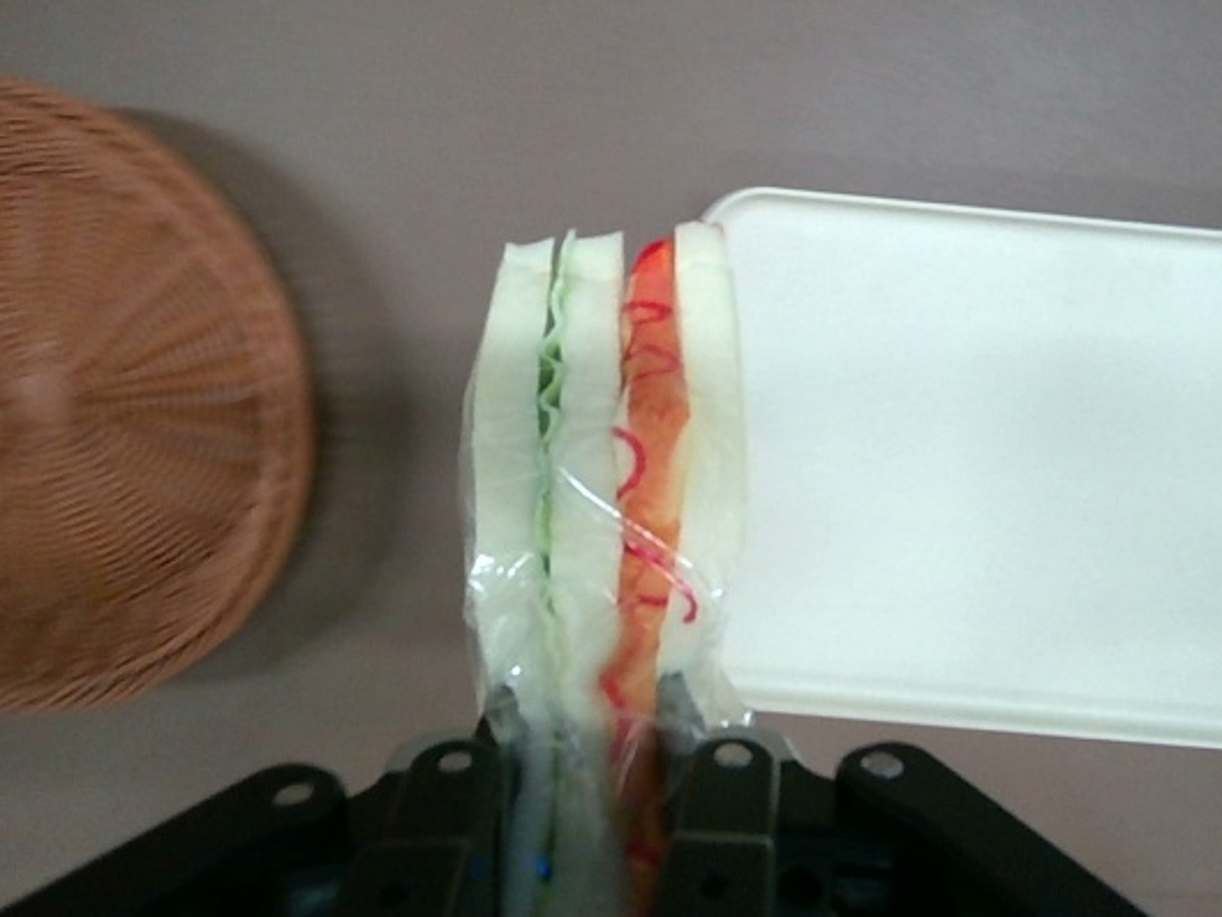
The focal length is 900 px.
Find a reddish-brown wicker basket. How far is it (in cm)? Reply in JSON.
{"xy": [105, 405], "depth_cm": 44.1}
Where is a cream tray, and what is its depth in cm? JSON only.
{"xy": [1070, 463], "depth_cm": 45.2}
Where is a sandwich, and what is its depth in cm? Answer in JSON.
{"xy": [611, 481], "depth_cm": 12.7}
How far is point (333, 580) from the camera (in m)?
0.473
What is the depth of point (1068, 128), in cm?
42.5
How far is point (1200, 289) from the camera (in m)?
0.436
